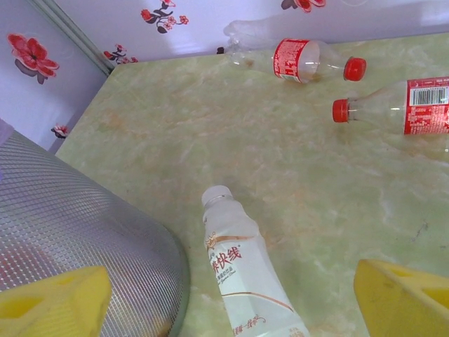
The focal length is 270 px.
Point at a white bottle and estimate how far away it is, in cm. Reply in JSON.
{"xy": [259, 309], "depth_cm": 24.5}
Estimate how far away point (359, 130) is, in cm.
36.6
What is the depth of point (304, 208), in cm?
34.4
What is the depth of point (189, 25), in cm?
57.4
